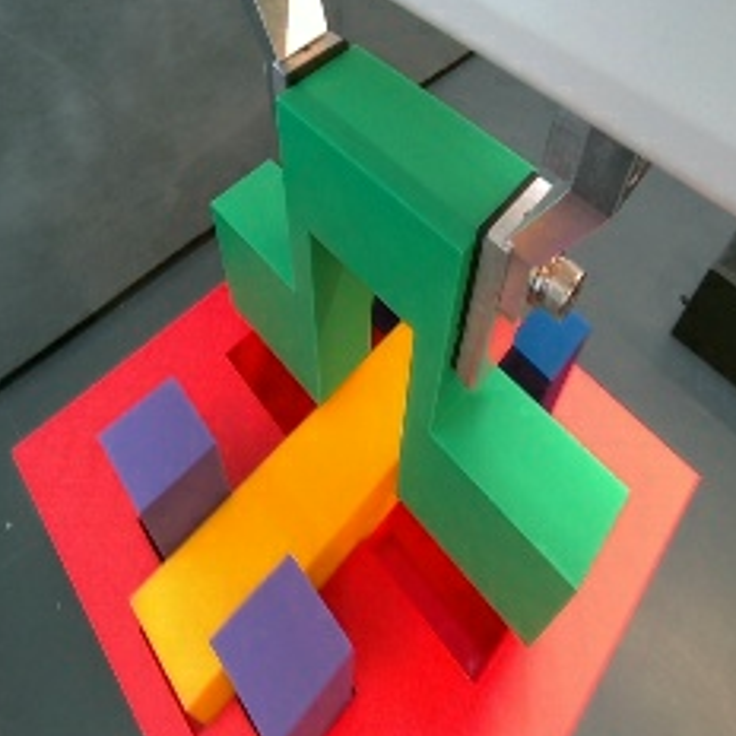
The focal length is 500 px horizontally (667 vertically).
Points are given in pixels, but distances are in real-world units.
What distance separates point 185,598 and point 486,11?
0.533ft

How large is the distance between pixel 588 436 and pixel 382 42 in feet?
1.080

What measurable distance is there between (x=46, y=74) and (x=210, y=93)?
10.5 cm

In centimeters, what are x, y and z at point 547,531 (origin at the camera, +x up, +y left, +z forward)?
(-3.5, -5.1, 14.1)

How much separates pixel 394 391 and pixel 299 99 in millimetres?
108

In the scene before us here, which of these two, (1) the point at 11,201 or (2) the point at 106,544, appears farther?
(1) the point at 11,201

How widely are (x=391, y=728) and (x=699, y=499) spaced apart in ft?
0.715

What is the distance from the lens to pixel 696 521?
284mm

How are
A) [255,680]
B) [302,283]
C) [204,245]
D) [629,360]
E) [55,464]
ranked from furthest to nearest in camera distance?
[204,245] → [629,360] → [55,464] → [302,283] → [255,680]

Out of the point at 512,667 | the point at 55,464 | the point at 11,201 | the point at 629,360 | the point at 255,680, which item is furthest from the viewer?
the point at 629,360

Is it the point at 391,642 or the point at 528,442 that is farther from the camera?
the point at 391,642

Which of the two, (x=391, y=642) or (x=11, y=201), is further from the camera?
(x=11, y=201)

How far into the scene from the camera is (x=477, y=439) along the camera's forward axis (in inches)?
6.09

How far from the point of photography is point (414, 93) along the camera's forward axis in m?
0.137

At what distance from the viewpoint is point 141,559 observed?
20.7 centimetres

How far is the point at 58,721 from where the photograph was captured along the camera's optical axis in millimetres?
225

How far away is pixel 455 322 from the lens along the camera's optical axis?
0.416 ft

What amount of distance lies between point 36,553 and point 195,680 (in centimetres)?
15.8

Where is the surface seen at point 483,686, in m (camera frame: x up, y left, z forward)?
(-0.092, -0.044, 0.191)

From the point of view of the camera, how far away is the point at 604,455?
240mm

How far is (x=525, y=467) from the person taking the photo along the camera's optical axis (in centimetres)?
15.0

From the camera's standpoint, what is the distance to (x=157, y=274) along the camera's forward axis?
0.357 meters

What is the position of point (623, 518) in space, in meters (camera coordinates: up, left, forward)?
(-0.051, -0.115, 0.225)
